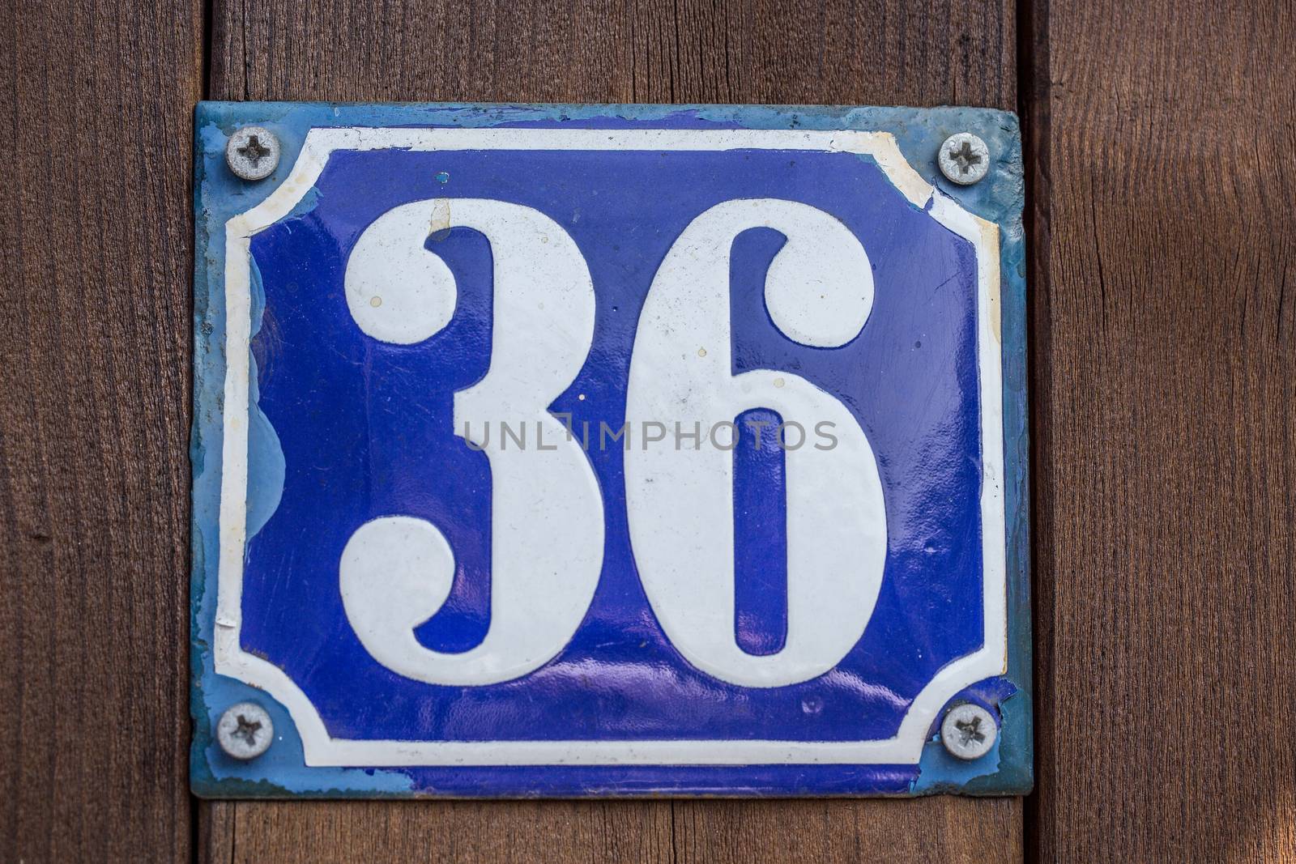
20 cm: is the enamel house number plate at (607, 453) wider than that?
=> No
